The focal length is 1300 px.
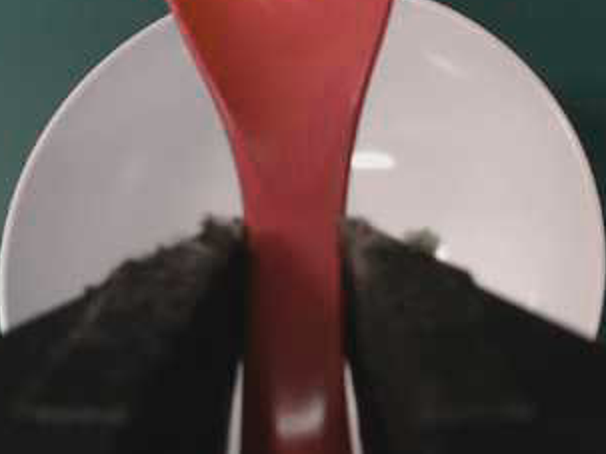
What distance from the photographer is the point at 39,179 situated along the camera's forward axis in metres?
0.338

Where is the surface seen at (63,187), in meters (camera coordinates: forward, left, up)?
(0.345, 0.063, 0.011)

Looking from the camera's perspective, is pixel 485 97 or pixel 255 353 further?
pixel 485 97

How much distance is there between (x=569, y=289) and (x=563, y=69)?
9.8 cm

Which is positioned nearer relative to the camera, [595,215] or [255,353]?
[255,353]

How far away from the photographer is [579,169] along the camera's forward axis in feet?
1.042

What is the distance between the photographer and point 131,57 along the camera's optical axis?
344 mm

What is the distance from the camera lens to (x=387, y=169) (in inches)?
14.75

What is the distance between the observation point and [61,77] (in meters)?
0.420

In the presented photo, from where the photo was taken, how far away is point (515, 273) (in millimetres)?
348

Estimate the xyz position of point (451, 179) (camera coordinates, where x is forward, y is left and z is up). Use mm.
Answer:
(366, -42, 14)

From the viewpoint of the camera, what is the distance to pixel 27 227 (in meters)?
0.335

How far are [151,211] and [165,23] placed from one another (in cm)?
5.6

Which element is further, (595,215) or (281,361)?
(595,215)

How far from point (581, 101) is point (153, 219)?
13.3 centimetres

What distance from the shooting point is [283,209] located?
164 millimetres

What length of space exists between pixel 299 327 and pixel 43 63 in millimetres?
284

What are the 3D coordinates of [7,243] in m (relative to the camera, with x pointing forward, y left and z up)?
(0.329, 0.075, -0.004)

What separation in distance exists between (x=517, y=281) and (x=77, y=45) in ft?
0.551

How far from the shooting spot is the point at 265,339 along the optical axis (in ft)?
0.520

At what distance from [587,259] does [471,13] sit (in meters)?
0.117
